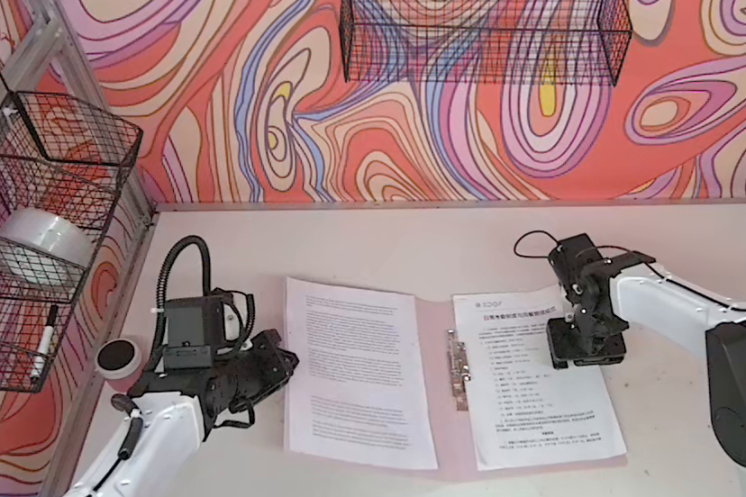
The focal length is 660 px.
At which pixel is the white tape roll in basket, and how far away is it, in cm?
(48, 248), 73.5 cm
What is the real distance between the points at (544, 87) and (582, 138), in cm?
13.0
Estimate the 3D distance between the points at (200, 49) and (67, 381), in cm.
55.4
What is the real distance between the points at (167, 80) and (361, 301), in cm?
47.9
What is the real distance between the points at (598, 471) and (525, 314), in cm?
27.7
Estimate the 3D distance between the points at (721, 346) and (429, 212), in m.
0.77
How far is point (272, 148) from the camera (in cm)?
117.8
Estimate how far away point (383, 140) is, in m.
1.17
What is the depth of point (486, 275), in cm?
112.4
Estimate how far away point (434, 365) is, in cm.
100.1
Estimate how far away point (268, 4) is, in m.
0.99
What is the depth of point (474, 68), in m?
1.09
